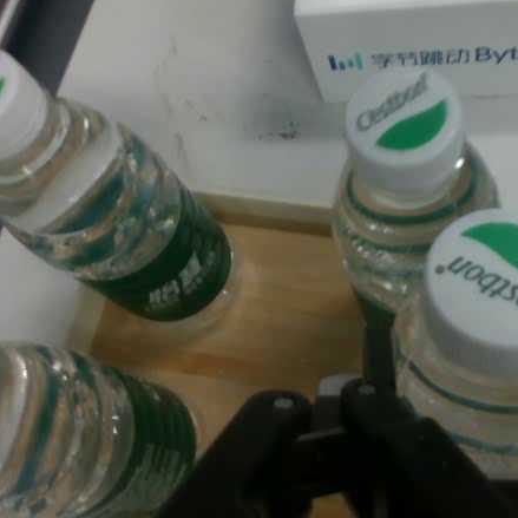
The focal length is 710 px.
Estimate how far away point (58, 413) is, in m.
0.22
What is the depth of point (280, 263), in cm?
37.6
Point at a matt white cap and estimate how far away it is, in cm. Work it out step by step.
Location: (402, 119)
Edges: (404, 69), (404, 194)
Apparent size = 194 - 69 = 125 px
True size ~ 3.3 cm
Distance from the camera = focal length * true size / apparent size = 710 * 3.3 / 125 = 18.7 cm
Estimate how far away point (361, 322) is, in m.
0.36
